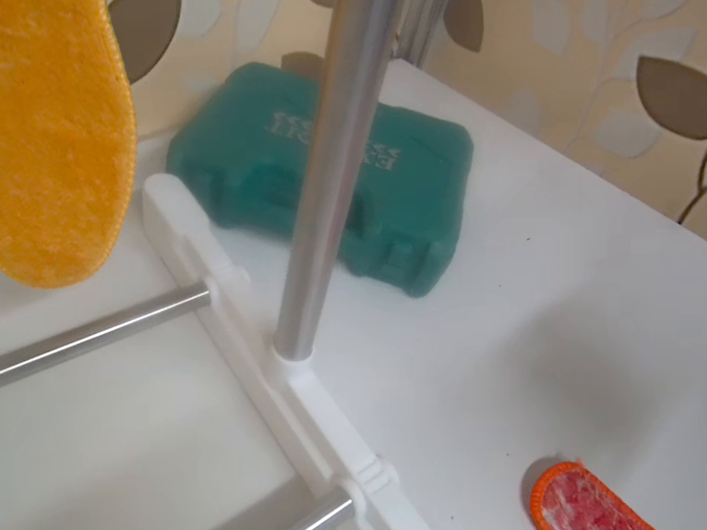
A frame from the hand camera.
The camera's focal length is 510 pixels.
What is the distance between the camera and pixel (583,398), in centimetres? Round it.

39

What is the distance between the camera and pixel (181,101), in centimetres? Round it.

54

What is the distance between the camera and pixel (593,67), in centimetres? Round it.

67

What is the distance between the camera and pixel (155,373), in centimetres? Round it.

31

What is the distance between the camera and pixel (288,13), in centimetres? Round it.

60

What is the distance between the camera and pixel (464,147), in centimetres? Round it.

50

